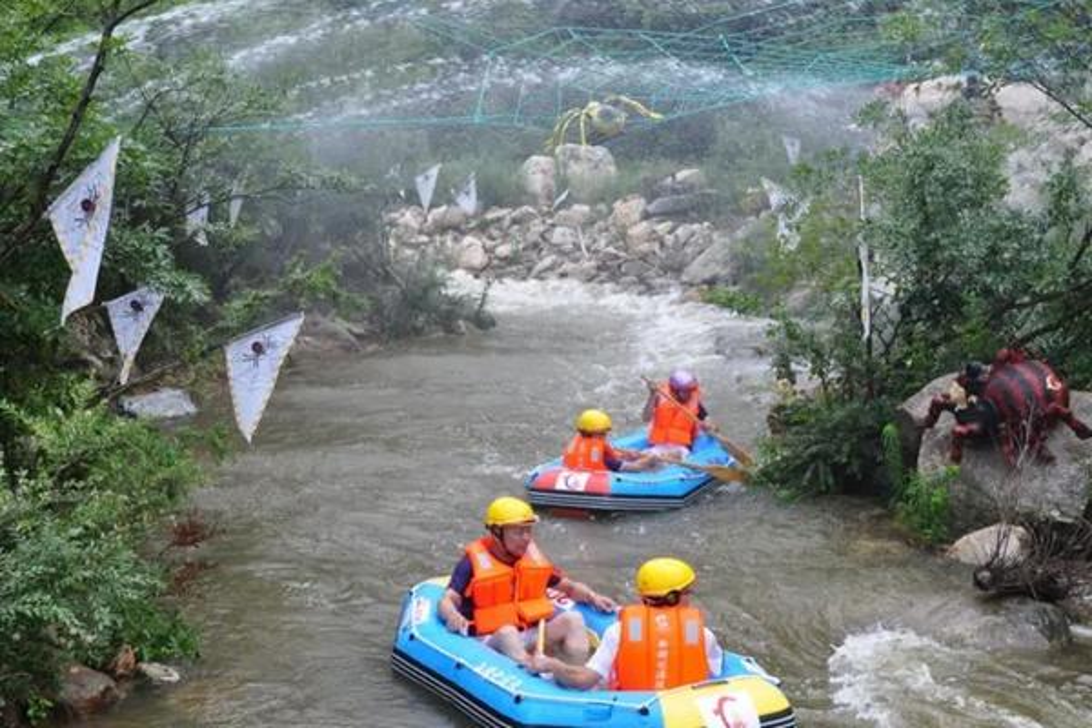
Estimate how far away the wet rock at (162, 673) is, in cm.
813.3
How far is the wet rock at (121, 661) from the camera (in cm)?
784.8
